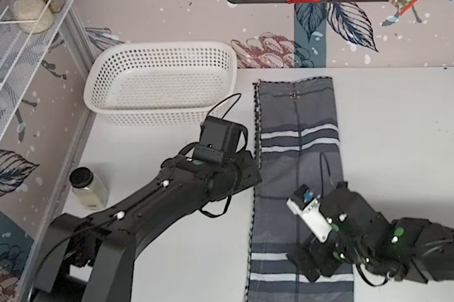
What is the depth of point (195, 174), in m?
0.657
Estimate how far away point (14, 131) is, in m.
0.949
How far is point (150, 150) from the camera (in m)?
1.097
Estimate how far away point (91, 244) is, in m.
0.502
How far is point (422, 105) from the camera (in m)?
1.157
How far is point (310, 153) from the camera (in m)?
1.060
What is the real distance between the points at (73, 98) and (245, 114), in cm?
43.1
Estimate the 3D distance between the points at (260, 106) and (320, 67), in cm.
21.9
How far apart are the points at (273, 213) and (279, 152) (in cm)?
15.4
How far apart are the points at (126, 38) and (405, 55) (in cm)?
74.2
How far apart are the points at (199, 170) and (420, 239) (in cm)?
32.3
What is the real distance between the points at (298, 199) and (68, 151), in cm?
68.7
